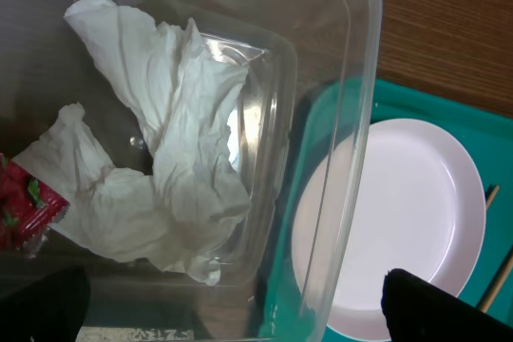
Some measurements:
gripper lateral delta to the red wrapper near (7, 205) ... Left 12.3 cm
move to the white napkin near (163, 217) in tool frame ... Left 4.6 cm, down 4.0 cm, forward 9.3 cm
